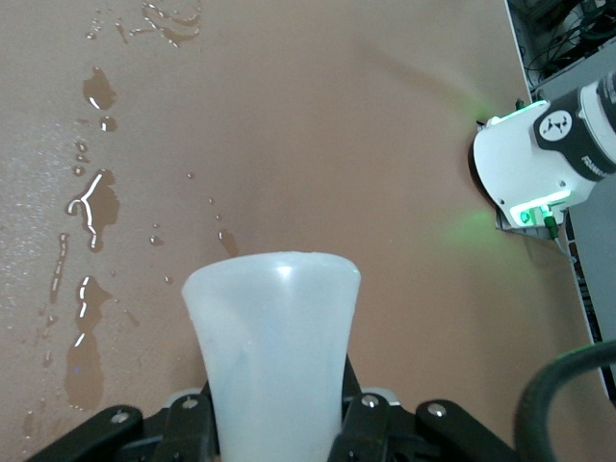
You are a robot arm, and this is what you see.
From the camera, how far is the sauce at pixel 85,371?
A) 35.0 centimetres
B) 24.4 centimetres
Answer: B)
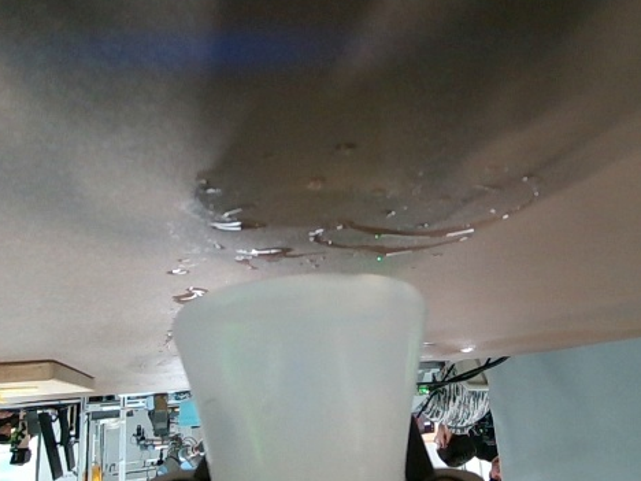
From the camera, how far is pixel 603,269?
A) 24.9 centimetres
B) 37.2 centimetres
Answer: A)
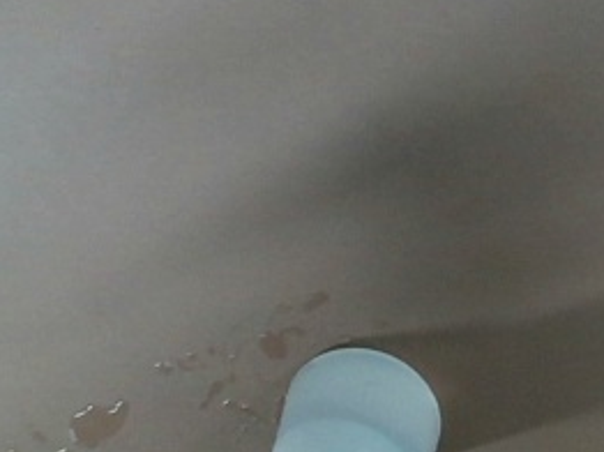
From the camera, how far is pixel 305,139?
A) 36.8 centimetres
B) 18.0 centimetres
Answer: A)
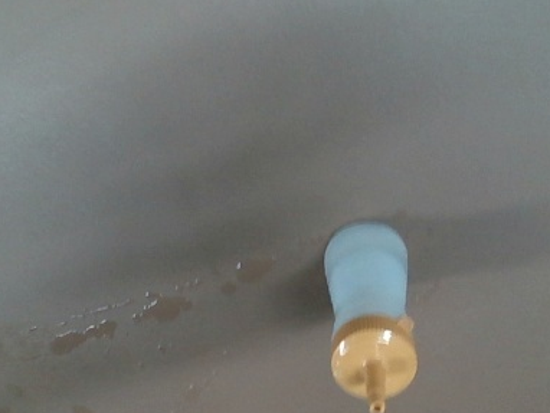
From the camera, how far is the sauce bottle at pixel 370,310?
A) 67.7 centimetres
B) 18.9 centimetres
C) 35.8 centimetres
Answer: C)
